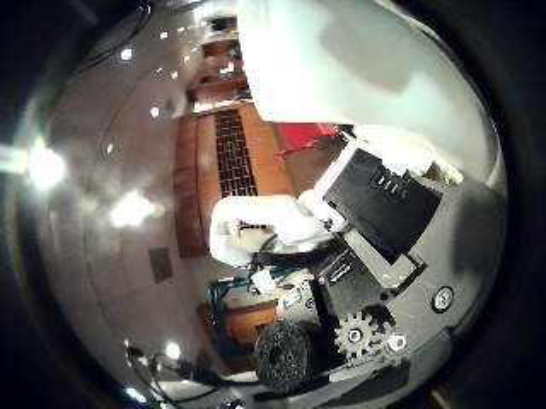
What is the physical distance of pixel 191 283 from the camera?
8.104ft

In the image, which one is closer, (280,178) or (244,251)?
(244,251)

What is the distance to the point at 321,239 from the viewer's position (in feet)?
1.00

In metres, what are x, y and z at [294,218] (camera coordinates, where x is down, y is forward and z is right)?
(0.041, 0.302, 0.057)

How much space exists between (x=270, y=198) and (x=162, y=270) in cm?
284.7

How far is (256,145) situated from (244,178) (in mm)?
985

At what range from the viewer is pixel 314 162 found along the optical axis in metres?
1.96

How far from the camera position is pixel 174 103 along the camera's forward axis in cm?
267.7

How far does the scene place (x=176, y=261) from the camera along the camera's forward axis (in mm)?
2323

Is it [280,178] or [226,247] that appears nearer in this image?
[226,247]

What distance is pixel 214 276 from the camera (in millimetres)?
2620

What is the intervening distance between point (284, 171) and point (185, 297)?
152.78 inches

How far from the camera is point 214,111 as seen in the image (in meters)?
3.42

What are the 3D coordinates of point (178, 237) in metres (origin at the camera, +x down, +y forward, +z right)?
(0.842, 2.570, -2.129)

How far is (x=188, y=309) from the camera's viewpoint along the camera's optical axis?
2.05 meters

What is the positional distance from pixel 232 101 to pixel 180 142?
2.26 m

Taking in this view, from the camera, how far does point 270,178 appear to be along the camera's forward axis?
3.21 m

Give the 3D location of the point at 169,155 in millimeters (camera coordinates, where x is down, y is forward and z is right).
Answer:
(-1174, 2706, -2573)

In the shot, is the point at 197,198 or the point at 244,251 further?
the point at 197,198

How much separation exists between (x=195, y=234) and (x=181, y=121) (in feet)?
11.36

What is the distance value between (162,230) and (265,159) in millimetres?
2924
